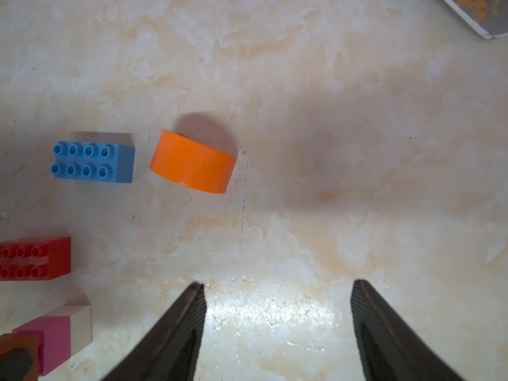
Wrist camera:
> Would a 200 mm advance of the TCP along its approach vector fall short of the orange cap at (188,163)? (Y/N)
N
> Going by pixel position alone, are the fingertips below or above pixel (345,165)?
below
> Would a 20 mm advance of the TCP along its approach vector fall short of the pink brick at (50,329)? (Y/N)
Y
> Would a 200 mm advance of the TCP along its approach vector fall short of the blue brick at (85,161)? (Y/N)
N
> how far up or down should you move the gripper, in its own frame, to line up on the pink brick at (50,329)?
10.1 cm down
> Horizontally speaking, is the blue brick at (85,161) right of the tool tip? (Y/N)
N
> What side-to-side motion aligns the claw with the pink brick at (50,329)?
17.9 cm to the left
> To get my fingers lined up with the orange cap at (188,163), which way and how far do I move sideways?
6.7 cm to the left
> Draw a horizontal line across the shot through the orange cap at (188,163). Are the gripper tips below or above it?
below
